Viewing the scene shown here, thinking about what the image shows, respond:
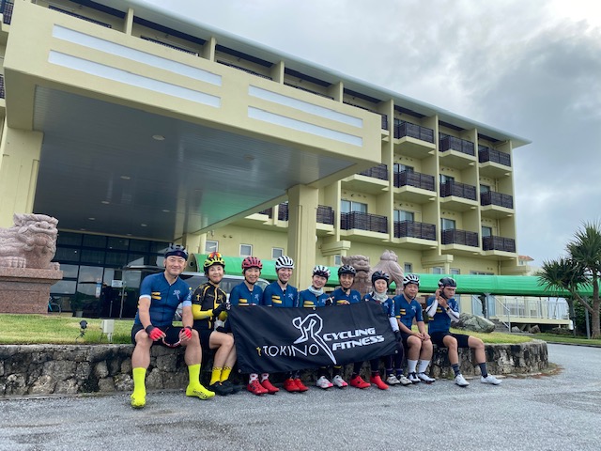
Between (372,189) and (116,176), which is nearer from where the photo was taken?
(116,176)

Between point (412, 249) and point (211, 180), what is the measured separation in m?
17.8

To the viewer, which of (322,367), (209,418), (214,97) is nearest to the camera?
(209,418)

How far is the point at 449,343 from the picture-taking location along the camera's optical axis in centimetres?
705

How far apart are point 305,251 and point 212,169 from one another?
3619mm

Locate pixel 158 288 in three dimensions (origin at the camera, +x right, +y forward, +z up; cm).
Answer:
(-166, 516, -74)

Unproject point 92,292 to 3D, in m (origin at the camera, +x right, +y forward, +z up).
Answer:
(-9.80, 20.86, -3.16)

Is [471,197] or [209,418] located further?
[471,197]

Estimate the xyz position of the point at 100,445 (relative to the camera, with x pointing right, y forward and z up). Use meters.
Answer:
(-1.50, 3.32, -1.65)

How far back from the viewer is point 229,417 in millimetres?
4281

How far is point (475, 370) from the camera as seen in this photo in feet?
25.4

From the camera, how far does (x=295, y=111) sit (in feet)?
34.8

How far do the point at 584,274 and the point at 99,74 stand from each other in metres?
21.8

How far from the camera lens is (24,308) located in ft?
29.4

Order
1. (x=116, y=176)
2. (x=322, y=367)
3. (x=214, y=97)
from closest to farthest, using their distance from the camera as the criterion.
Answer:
1. (x=322, y=367)
2. (x=214, y=97)
3. (x=116, y=176)

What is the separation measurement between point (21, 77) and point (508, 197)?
31.0 metres

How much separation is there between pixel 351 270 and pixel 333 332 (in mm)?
1057

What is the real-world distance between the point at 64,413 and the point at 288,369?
2.64 meters

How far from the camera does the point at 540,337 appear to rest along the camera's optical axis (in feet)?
66.8

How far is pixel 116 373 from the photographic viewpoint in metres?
5.22

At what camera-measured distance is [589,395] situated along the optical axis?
6.38 m

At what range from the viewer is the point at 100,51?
8508mm

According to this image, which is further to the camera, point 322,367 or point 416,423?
point 322,367
